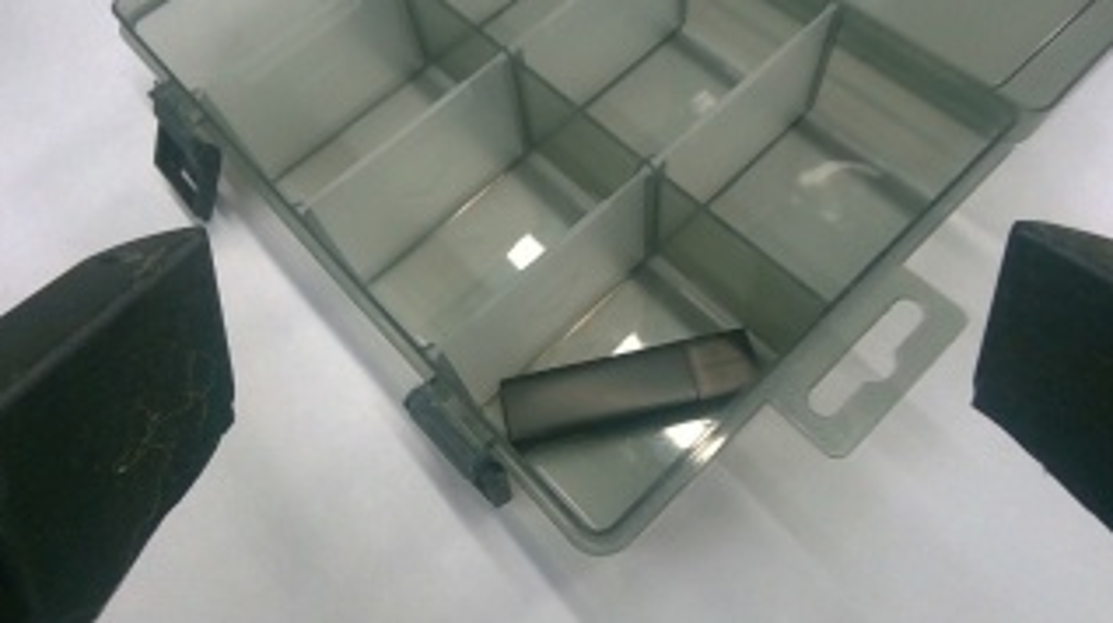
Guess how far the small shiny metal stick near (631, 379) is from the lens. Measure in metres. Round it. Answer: The small shiny metal stick near (631, 379) sits about 0.18 m away.
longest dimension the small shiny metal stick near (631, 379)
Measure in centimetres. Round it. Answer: It measures roughly 6 cm.
